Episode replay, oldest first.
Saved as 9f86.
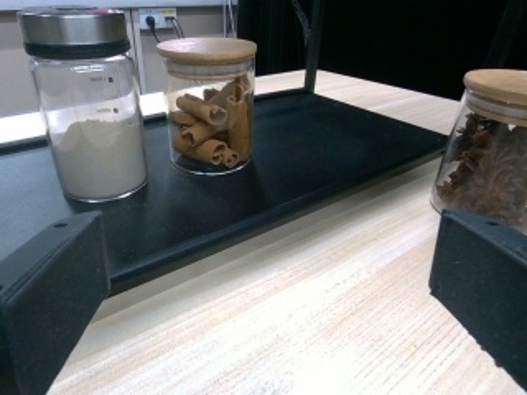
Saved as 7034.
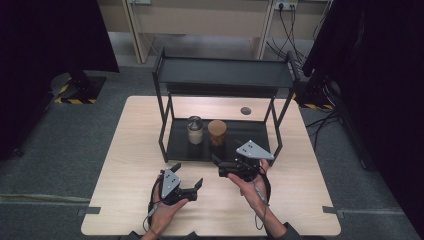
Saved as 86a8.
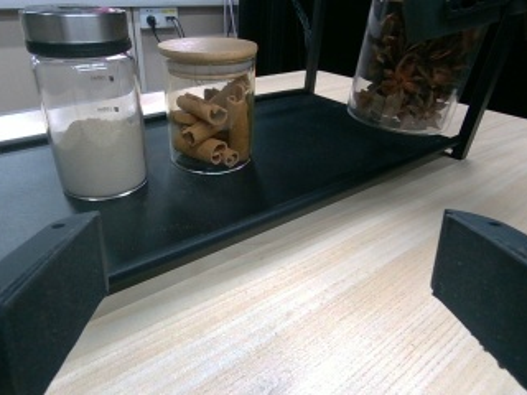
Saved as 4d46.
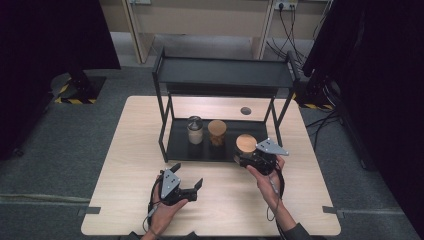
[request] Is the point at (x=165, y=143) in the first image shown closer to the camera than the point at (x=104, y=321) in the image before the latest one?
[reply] No.
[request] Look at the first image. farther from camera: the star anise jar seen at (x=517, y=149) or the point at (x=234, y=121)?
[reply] point at (x=234, y=121)
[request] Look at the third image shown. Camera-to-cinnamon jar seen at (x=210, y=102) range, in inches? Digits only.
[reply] 10.0
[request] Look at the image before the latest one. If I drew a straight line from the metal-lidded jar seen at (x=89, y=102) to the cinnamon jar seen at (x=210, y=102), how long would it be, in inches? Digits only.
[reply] 3.3
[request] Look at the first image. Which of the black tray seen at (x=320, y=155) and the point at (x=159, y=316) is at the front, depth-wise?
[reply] point at (x=159, y=316)
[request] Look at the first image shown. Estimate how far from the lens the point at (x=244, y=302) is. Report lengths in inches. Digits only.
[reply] 6.7
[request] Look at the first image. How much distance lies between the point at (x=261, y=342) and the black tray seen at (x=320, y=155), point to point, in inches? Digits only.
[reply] 7.7
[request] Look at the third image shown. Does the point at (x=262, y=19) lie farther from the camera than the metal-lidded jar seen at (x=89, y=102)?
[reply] Yes.
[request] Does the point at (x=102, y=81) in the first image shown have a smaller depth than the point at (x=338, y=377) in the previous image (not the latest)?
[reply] No.
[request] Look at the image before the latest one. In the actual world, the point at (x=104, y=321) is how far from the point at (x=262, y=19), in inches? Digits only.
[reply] 56.2
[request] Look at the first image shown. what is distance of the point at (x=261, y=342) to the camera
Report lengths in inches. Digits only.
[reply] 5.9
